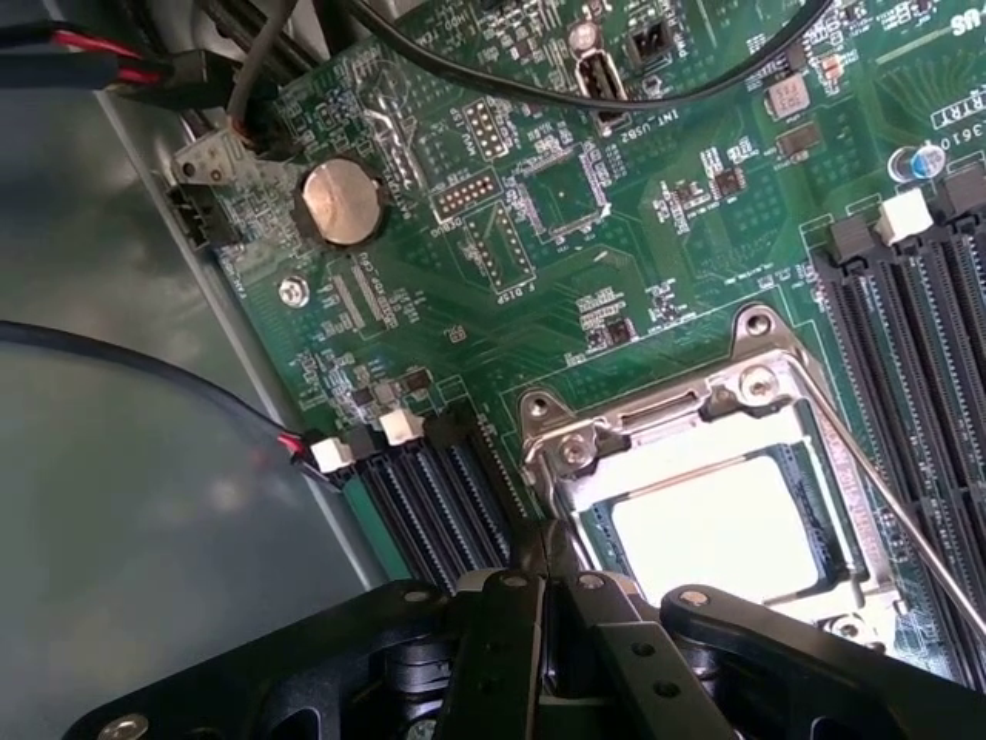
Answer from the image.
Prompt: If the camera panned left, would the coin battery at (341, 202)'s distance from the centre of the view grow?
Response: no

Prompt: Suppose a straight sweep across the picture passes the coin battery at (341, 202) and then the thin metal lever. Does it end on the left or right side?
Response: right

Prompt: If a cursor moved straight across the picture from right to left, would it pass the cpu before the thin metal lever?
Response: no

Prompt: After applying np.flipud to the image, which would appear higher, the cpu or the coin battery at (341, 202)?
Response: the cpu

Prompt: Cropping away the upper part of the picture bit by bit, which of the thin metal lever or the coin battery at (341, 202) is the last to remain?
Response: the thin metal lever

